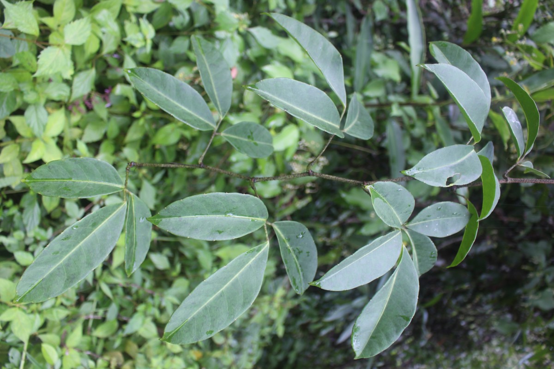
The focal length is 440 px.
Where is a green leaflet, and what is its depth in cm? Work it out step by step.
Position in the image: (212, 216)
Opposite edges: (147, 219), (266, 212)
Apparent span = √((266 − 147)² + (219 − 212)²) = 119 px
Physical span ≈ 7.3 cm
Distance from the camera = focal length × physical span / apparent span = 440 × 7.3 / 119 = 27.0 cm
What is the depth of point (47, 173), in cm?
26.1
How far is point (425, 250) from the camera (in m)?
0.295
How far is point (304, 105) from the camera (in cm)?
28.3
